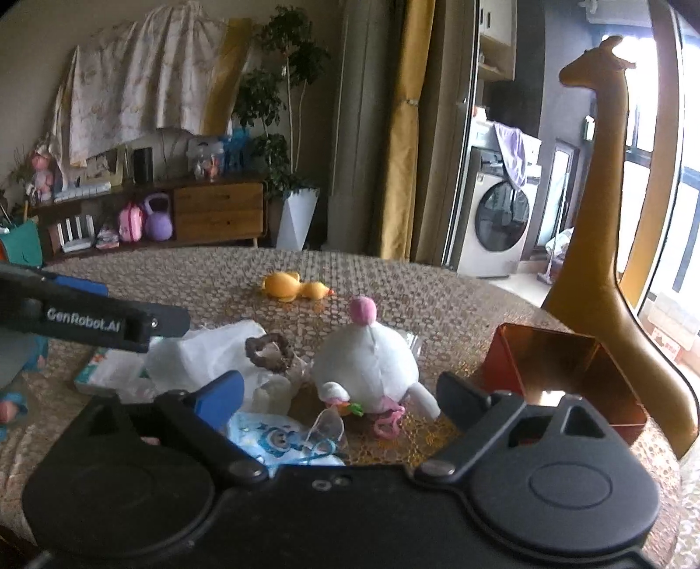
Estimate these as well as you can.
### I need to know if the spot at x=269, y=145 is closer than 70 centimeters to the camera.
Nope

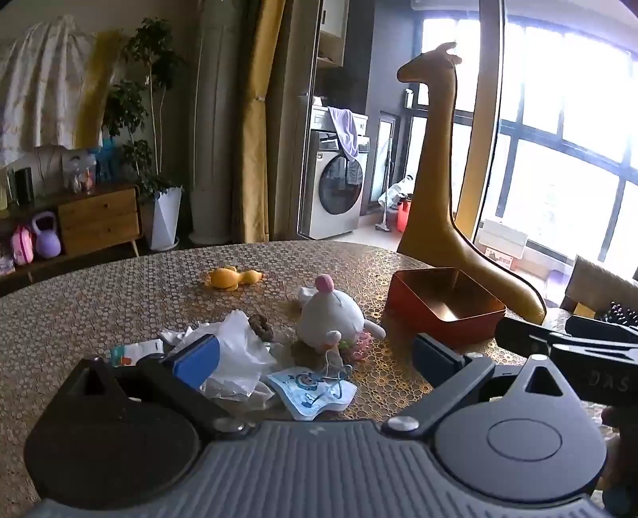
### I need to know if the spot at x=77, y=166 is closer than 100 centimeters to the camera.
Nope

